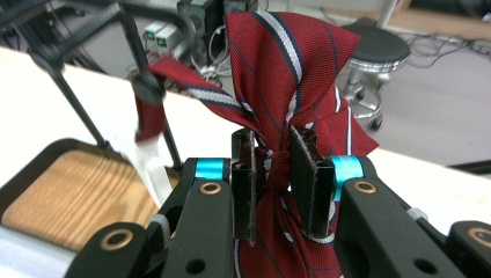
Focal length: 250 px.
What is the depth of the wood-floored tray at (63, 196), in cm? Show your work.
True size ≈ 10.0 cm
Edges: (61, 245), (96, 147)
Apparent size = √((96 - 61)² + (245 - 147)²) = 104 px
Depth = focal length · true size / apparent size = 250 · 10.0 / 104 = 24.0 cm
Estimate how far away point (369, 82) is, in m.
1.431
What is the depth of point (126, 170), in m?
0.270
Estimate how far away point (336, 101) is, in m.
0.132
